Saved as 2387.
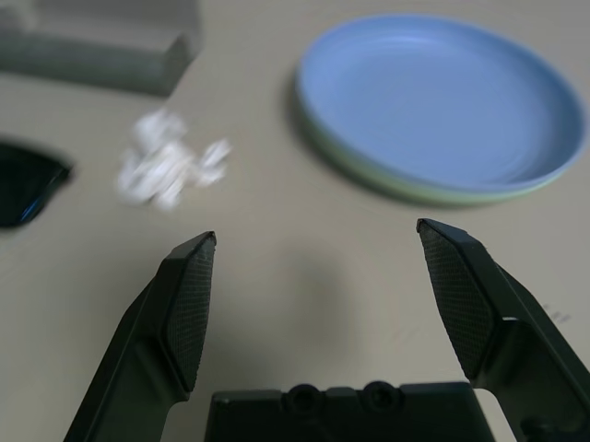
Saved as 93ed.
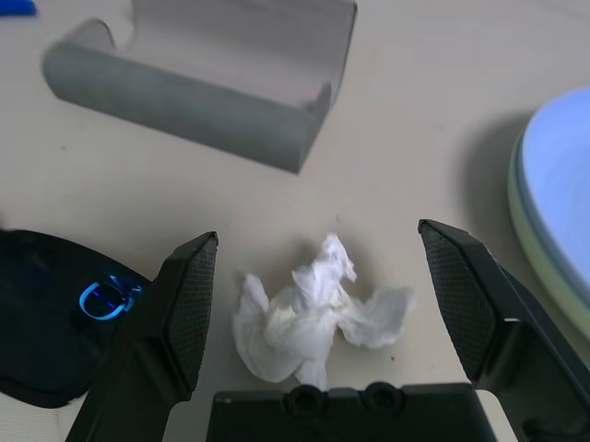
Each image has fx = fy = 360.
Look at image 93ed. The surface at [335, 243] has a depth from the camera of 0.173 metres.
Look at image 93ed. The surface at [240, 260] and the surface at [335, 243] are 0.045 metres apart.
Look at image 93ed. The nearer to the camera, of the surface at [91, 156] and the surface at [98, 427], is the surface at [98, 427].
